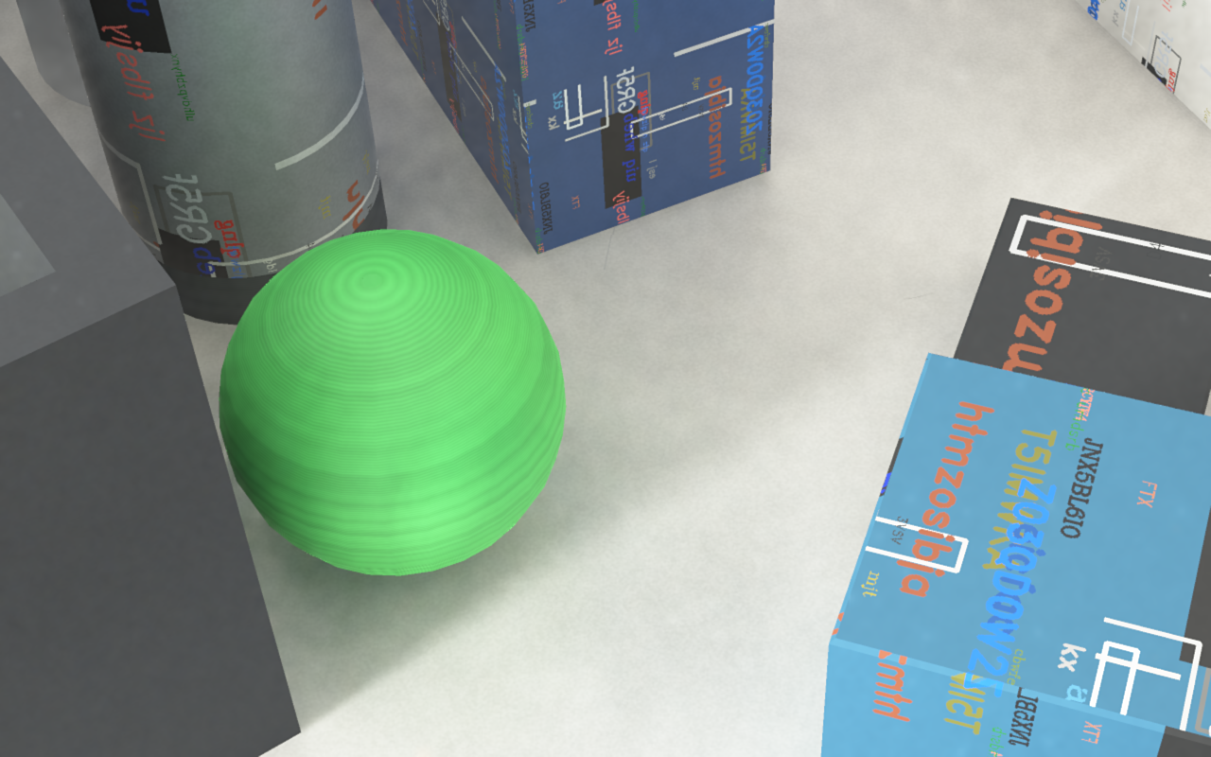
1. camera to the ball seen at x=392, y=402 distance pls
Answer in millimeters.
361
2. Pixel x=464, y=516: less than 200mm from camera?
Nope.
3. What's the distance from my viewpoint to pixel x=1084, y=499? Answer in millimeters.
322
